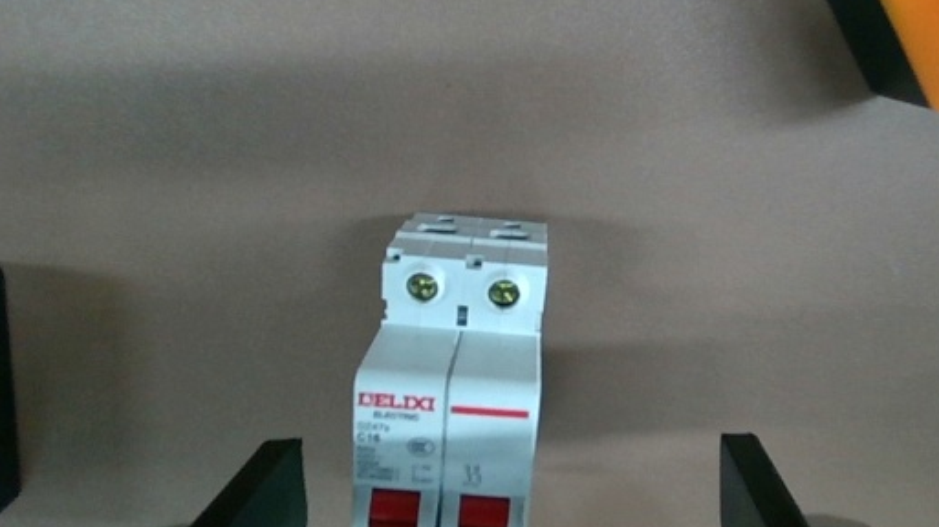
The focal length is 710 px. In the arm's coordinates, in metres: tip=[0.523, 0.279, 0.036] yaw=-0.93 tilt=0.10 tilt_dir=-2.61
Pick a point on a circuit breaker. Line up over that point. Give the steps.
Circuit breaker: pixel (447, 390)
Going straight down, the gripper lands at: (512, 449)
Error right in the picture ~ -0.010 m
Error up in the picture ~ 0.026 m
Picture right, in the arm's axes = (cos(yaw), sin(yaw)) = (cos(-0.93), sin(-0.93)) = (0.598, -0.802)
Picture up, in the arm's axes = (-sin(yaw), cos(yaw)) = (0.802, 0.598)
Move = error right * picture right + error up * picture up = -0.010 * (0.598, -0.802) + 0.026 * (0.802, 0.598) = (0.015, 0.024) m
Goal = tip + move = (0.523, 0.279) + (0.015, 0.024) = (0.538, 0.303) m
Length of the move = sqrt(0.015**2 + 0.024**2) = 0.028 m
Lined up before moving (within 0.02 m)? 0.028 >= 0.02, so no
